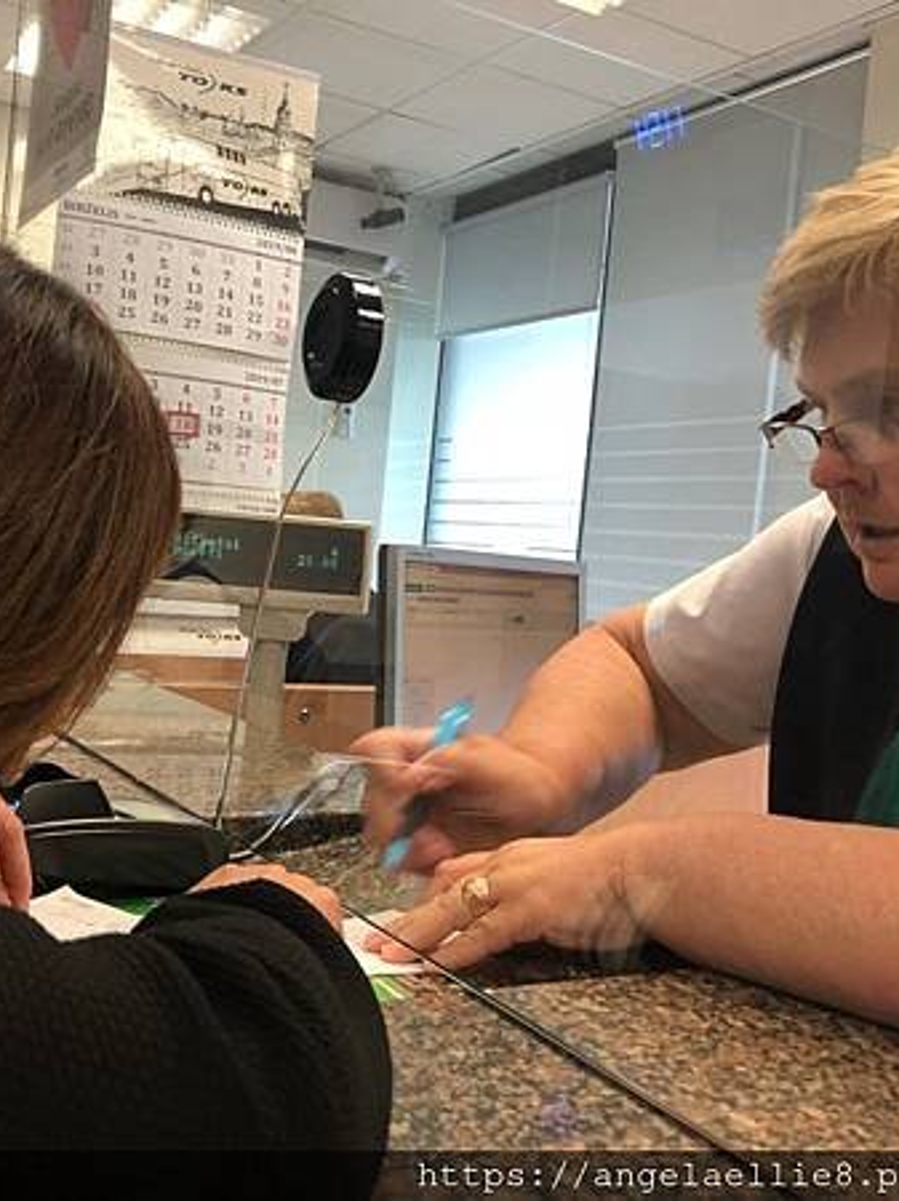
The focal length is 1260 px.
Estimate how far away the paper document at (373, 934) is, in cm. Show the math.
Edges: (348, 909), (436, 971)
Actual size ≈ 5.7 cm
Size in pixels = √((436 - 348)² + (971 - 909)²) = 108 px
Distance = focal length · actual size / size in pixels = 1260 · 5.7 / 108 = 66.5 cm
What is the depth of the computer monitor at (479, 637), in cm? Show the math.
Edges: (378, 621), (581, 621)
Actual size ≈ 22.8 cm
Size in pixels = 581 - 378 = 203 px
Distance = focal length · actual size / size in pixels = 1260 · 22.8 / 203 = 141.5 cm
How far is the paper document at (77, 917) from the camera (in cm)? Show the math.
Edges: (34, 898), (124, 933)
Actual size ≈ 5.6 cm
Size in pixels = √((124 - 34)² + (933 - 898)²) = 97 px
Distance = focal length · actual size / size in pixels = 1260 · 5.6 / 97 = 72.7 cm
